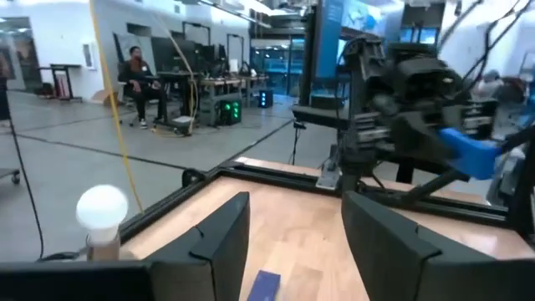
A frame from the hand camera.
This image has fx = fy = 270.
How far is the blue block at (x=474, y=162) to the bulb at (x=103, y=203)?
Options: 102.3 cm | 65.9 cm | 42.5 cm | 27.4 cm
42.5 cm

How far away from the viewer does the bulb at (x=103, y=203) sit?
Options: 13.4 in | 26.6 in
13.4 in

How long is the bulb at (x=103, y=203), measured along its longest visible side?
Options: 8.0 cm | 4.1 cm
8.0 cm

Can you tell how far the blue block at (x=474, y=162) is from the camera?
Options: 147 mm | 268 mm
268 mm

